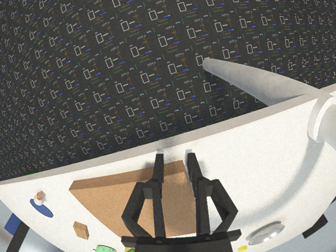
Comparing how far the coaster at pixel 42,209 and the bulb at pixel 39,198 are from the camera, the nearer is the bulb.
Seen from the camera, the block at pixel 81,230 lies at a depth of 30.8 cm.
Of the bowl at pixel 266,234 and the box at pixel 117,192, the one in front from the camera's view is the box.
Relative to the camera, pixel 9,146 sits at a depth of 126.4 cm.
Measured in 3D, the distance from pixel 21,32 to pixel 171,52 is 134.8 cm.
